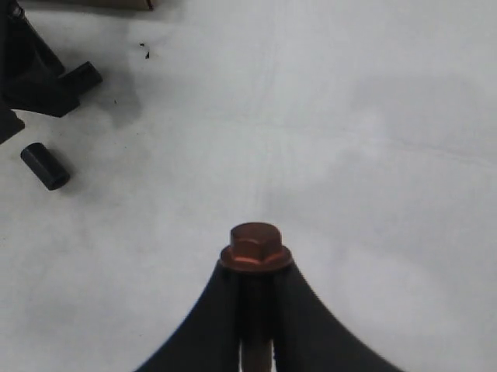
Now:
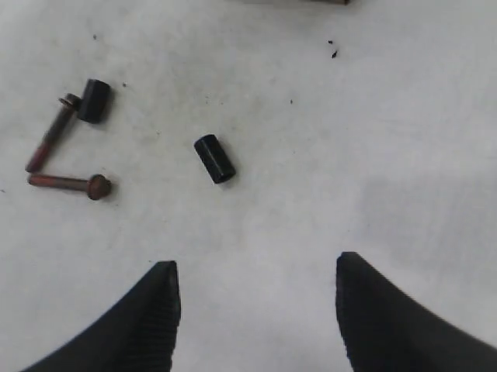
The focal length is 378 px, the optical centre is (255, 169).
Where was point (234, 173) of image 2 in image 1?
[69, 176]
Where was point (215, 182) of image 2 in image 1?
[50, 189]
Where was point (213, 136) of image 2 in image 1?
[39, 143]
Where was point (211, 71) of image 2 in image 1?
hidden
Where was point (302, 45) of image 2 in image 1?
[117, 50]
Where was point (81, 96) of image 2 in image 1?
out of view
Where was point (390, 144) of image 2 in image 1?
[208, 126]
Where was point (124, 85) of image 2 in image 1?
out of view
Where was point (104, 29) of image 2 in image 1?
out of view
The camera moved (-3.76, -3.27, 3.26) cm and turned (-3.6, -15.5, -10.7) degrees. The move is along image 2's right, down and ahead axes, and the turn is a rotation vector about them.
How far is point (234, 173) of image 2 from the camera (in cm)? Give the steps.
Match in image 1: (69, 176)
Lens distortion: small
Without the rotation = (69, 176) rotated by (3.6, 15.5, 10.7) degrees = (187, 130)
Shift in x = 187 - 234 = -47 px
Pixels from centre = 187 - 255 = -68 px
Depth = (focal length * move right - pixels from centre * move ahead) / shift = (378 * (-3.76) - (-68) * 3.26) / (-47) = (-1421.28 - (-221.68)) / (-47) = -1199.6 / (-47) = 25.5 cm
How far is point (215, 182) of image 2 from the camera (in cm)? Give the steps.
Match in image 1: (50, 189)
Lens distortion: small
Without the rotation = (50, 189) rotated by (3.6, 15.5, 10.7) degrees = (169, 139)
Shift in x = 169 - 215 = -46 px
Pixels from centre = 169 - 255 = -86 px
Depth = (focal length * move right - pixels from centre * move ahead) / shift = (378 * (-3.76) - (-86) * 3.26) / (-46) = (-1421.28 - (-280.36)) / (-46) = -1140.92 / (-46) = 24.8 cm
